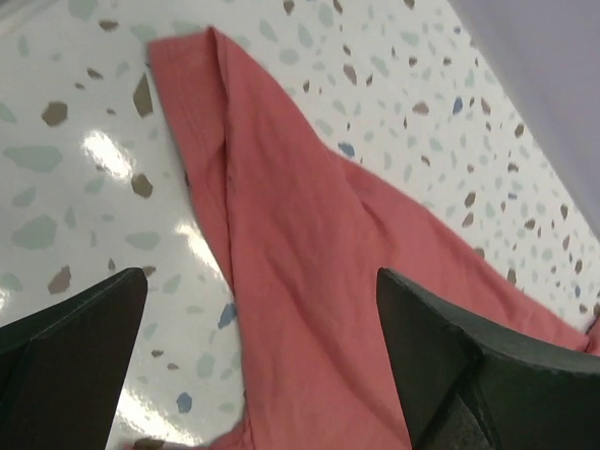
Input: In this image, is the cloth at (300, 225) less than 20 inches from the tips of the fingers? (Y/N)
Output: Y
